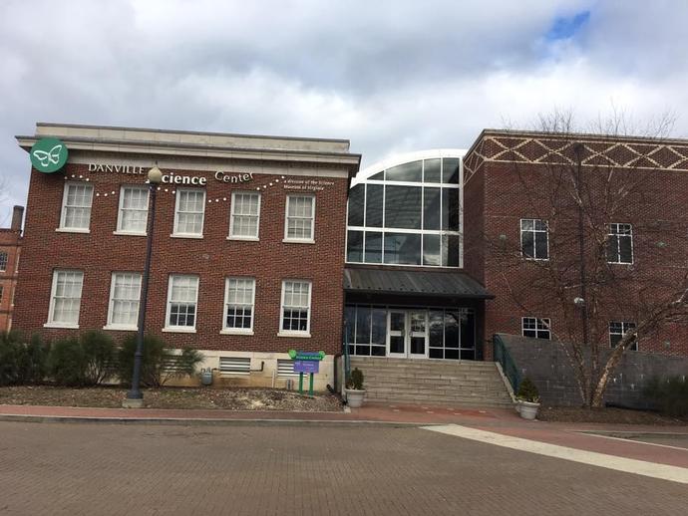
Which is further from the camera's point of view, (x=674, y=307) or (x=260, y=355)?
(x=260, y=355)

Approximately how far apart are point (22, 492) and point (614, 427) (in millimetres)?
13773

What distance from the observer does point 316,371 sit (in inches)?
681

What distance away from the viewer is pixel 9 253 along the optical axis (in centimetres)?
5034

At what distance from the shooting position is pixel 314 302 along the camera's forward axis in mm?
20078

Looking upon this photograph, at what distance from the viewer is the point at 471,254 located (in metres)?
25.2

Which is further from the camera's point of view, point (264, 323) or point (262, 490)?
point (264, 323)

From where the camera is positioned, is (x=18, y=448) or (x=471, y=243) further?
(x=471, y=243)

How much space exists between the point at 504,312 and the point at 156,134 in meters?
15.3

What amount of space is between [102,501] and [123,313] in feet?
49.6

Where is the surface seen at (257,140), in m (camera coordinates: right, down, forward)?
(-3.24, -4.39, 21.09)

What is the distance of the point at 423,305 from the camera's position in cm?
2422

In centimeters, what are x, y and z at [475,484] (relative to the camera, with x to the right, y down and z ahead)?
(169, 292, 723)

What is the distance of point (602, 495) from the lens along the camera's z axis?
685 centimetres

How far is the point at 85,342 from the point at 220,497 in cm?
1238

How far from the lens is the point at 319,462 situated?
27.9 feet

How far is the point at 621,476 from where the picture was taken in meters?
8.05

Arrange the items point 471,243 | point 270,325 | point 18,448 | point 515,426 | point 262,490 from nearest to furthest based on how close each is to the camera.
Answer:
point 262,490, point 18,448, point 515,426, point 270,325, point 471,243

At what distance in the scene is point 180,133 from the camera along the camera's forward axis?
68.8ft

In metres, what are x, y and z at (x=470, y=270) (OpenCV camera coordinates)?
(5.66, 0.56, 25.22)

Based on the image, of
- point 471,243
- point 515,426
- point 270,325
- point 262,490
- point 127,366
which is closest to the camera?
point 262,490

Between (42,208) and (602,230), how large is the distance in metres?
19.2

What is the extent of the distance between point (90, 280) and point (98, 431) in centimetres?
1014
